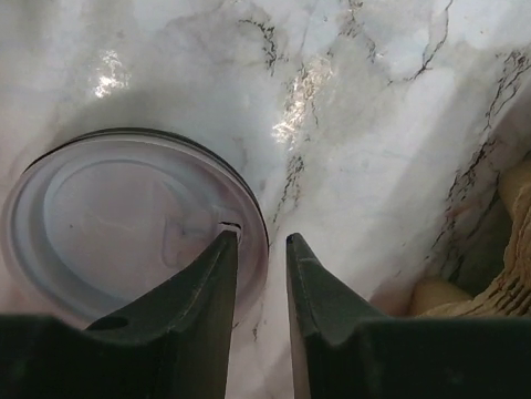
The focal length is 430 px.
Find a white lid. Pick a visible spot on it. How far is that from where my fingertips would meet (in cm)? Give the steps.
Where the fingertips would meet: pixel (260, 241), depth ≈ 14.9 cm
White lid: pixel (113, 212), depth ≈ 16.4 cm
Forward = object depth − fingertip depth = 16.4 − 14.9 = 1.5 cm
Right of the fingertips ≈ -5.7 cm
Down from the fingertips ≈ -0.9 cm
Total distance = √(forward² + right² + down²) = √(1.5² + (-5.7)² + (-0.9)²) = 6.0 cm
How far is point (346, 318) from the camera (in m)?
0.08
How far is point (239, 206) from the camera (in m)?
0.17
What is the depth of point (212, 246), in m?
0.13
